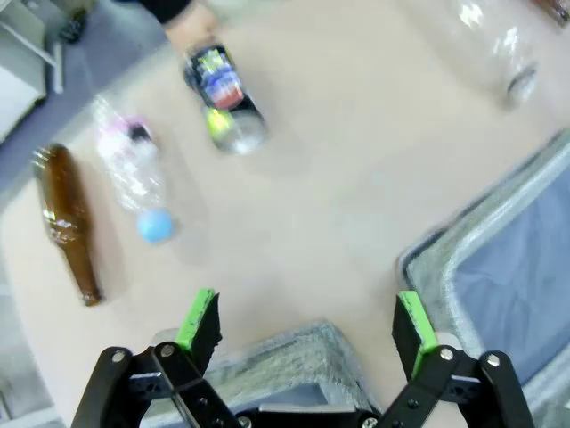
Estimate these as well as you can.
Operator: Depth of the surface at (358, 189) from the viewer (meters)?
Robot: 0.291 meters or so.
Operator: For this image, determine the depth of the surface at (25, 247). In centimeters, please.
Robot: 35.8 centimeters.
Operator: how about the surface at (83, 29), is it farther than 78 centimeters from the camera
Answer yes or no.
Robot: Yes.
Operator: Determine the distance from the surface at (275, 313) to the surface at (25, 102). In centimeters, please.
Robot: They're about 187.7 centimeters apart.
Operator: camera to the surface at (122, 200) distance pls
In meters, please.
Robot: The depth is 0.333 meters.
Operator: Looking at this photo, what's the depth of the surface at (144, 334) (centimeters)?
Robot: Close to 30.7 centimeters.
